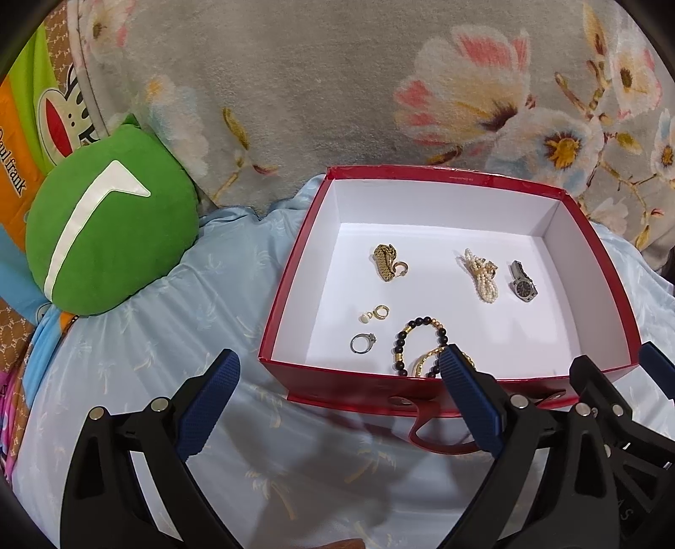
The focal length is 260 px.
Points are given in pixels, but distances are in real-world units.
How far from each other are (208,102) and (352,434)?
0.414 m

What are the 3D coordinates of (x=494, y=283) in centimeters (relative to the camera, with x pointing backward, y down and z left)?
(-25.5, 1.0, -17.8)

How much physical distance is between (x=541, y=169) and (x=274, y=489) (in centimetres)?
49.5

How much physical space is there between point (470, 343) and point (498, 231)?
0.603 feet

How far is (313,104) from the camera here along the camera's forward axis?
0.274 metres

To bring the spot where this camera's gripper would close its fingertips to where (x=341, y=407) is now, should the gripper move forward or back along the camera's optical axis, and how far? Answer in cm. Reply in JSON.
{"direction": "forward", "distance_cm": 6.5}

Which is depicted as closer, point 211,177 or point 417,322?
point 417,322

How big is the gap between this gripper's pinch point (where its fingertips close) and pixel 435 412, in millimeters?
89

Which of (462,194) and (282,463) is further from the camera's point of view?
(462,194)

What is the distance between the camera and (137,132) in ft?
0.965

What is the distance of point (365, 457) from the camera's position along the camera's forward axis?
6.51 inches

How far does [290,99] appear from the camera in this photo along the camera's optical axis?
0.878 ft

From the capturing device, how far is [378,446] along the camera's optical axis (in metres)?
0.170

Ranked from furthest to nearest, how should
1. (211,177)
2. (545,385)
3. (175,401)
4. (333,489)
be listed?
(211,177), (333,489), (545,385), (175,401)

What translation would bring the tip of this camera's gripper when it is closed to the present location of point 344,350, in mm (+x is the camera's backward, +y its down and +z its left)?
(-107, 37, -8)

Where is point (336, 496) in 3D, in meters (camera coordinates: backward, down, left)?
(-0.142, 0.167, 0.000)

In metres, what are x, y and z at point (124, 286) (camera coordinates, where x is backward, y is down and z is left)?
(-0.298, 0.018, 0.324)

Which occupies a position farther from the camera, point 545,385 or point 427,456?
point 427,456

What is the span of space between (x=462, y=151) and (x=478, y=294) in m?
0.195

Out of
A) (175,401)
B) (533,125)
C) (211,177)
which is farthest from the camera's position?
(211,177)

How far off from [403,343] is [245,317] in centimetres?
16.7

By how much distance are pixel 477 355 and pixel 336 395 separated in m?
0.142

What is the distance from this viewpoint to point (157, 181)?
0.314m

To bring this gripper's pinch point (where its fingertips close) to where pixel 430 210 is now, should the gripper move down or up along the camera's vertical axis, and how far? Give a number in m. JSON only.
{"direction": "up", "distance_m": 0.117}

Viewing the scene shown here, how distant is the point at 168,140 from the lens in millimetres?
305

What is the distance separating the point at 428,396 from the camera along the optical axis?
144mm

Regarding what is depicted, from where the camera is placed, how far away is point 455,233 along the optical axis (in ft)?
1.056
